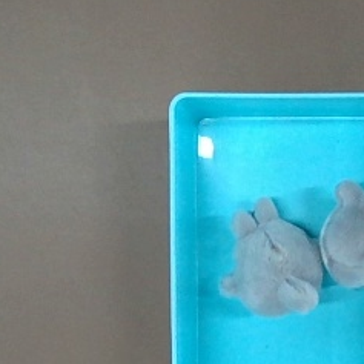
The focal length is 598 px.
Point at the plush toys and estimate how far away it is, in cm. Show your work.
Location: (269, 263)
Opposite edges: (263, 317), (284, 221)
Apparent span = √((284 − 263)² + (317 − 221)²) = 98 px
True span ≈ 9.3 cm
Depth = focal length × true span / apparent span = 598 × 9.3 / 98 = 56.7 cm
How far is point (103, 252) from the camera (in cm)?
61.6
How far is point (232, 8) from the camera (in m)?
0.586
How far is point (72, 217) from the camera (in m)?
0.612
